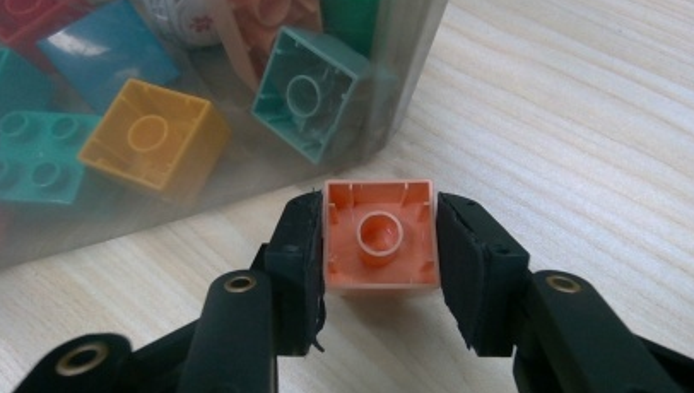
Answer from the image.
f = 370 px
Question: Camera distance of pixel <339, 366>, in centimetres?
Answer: roughly 11.5cm

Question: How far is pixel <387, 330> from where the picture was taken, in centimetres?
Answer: roughly 11.8cm

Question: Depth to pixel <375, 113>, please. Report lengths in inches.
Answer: roughly 4.4in

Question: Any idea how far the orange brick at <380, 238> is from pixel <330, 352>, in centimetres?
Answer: roughly 4.6cm

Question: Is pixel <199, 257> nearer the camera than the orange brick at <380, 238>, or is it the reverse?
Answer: the orange brick at <380, 238>

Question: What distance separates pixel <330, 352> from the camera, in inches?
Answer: roughly 4.6in

